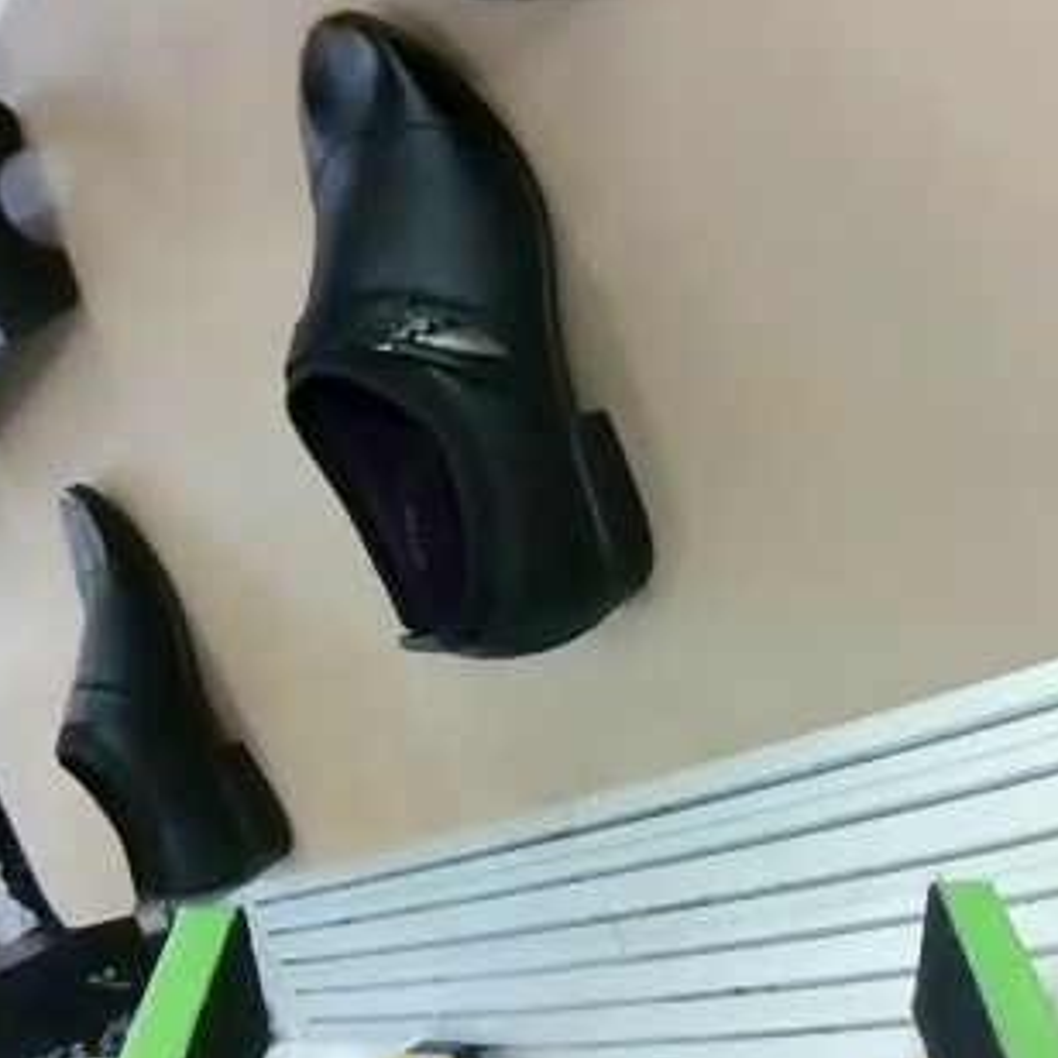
range to the black shoe at (489, 492): 0.429 m
breadth of the black shoe at (489, 492): 0.103 m
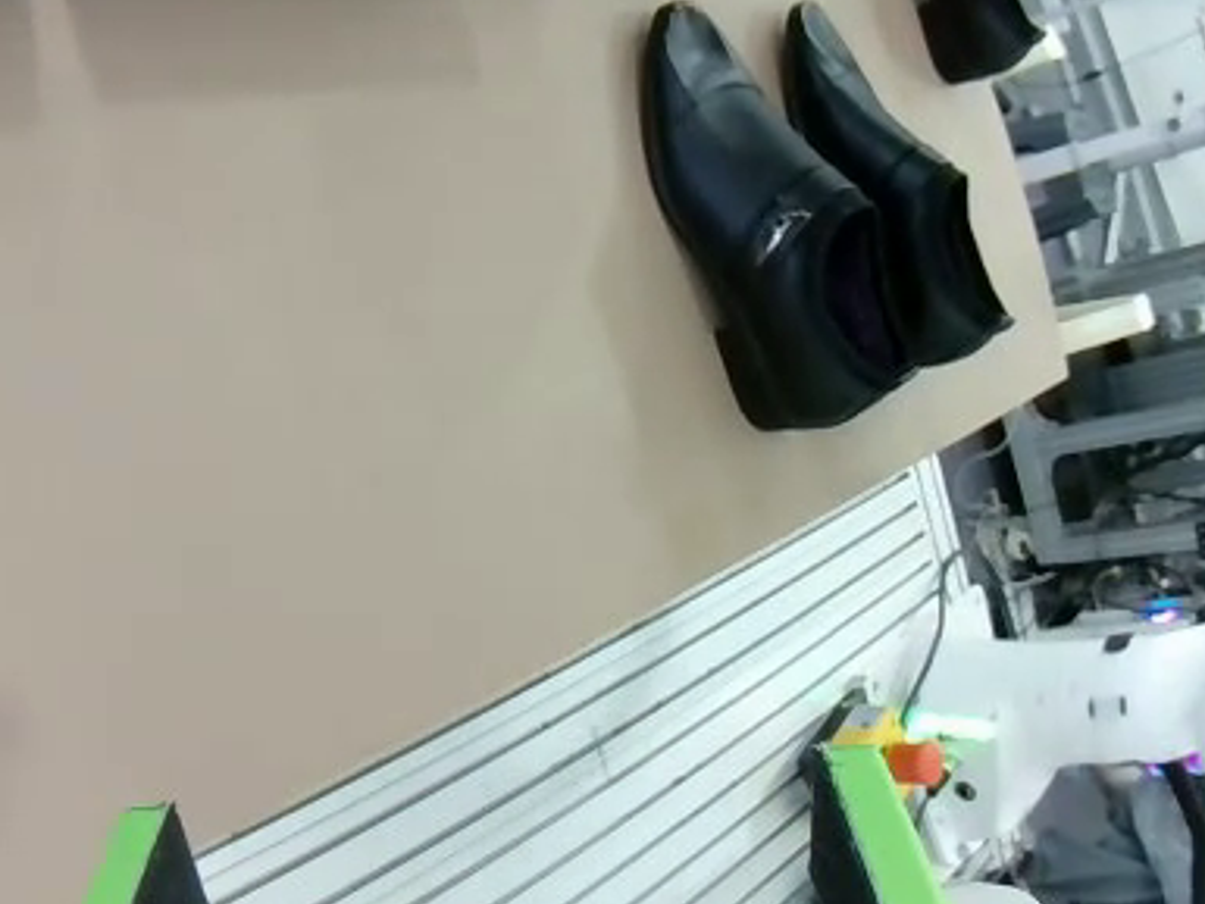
range to the black leather shoe at (777, 236): 0.614 m
breadth of the black leather shoe at (777, 236): 0.102 m
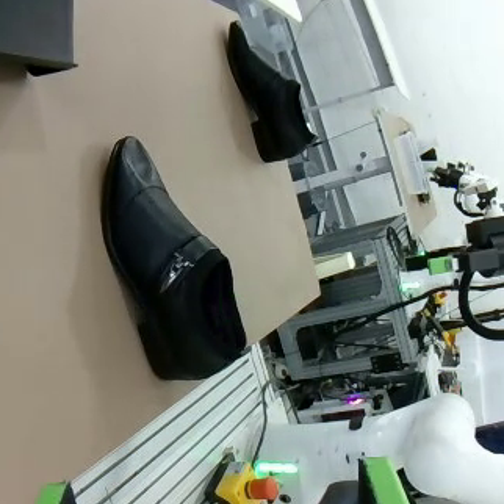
range to the black leather shoe at (176, 276): 0.563 m
